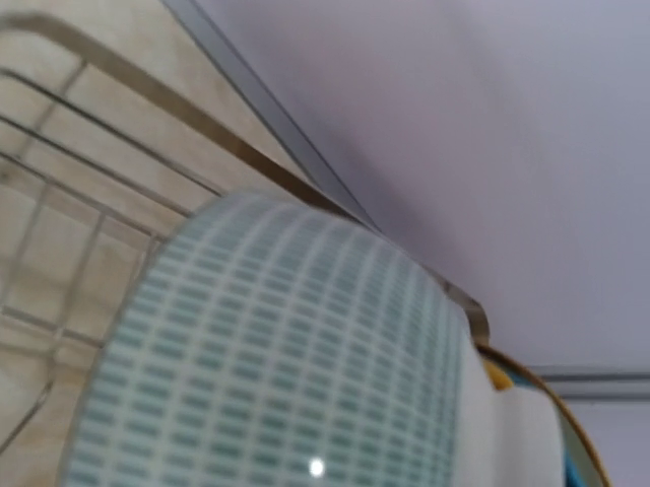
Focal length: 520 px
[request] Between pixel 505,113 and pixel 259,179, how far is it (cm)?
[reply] 16.8 cm.
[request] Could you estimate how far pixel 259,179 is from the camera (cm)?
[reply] 34.9 cm.
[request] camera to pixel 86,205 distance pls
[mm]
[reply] 259 mm.
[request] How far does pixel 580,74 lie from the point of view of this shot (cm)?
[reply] 27.6 cm.
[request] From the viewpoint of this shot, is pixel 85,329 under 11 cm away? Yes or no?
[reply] No.
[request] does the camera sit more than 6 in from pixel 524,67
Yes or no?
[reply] Yes.
